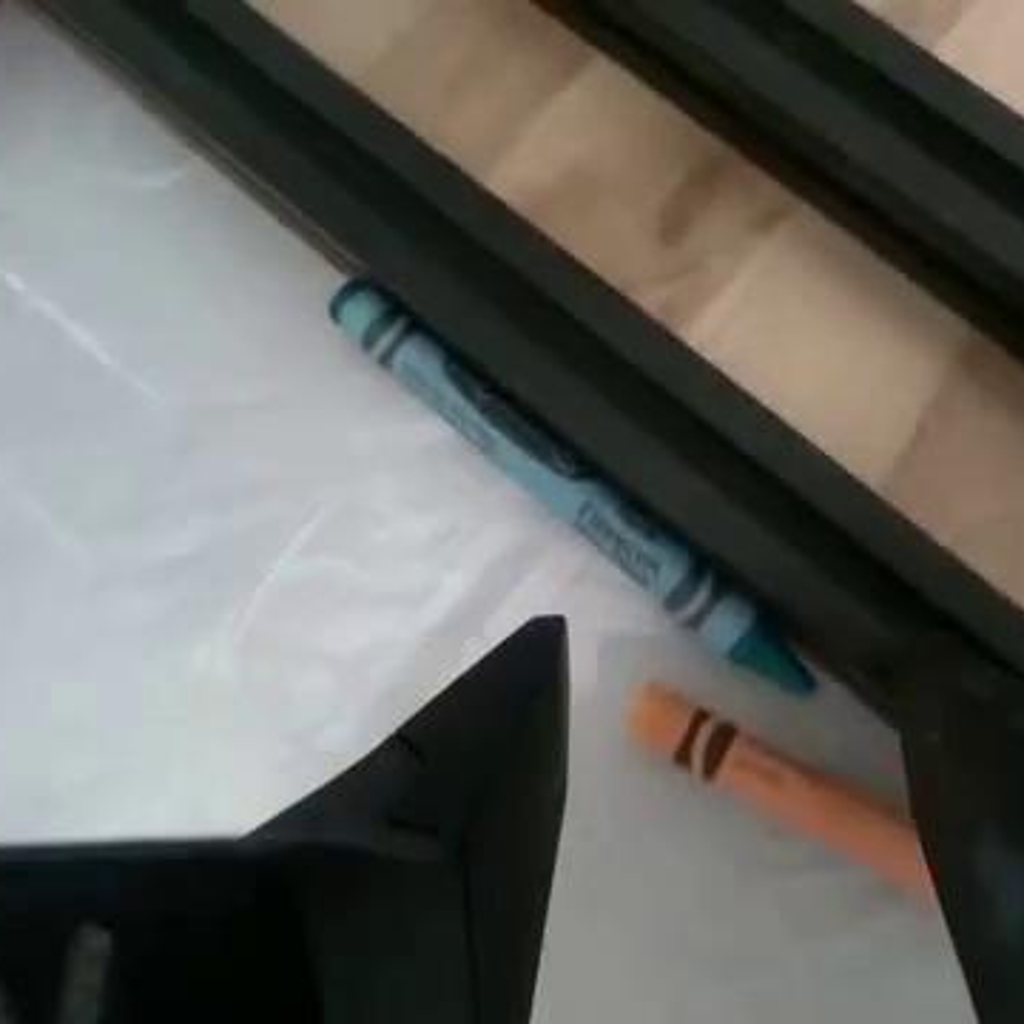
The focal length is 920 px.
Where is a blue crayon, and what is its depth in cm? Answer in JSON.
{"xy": [561, 493], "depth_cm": 14.0}
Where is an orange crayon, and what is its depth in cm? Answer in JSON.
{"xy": [772, 783], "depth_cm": 13.1}
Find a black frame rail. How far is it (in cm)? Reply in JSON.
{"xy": [581, 280], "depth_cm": 13.5}
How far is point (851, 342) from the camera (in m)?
0.15
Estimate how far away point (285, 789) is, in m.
0.14
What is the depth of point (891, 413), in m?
0.14
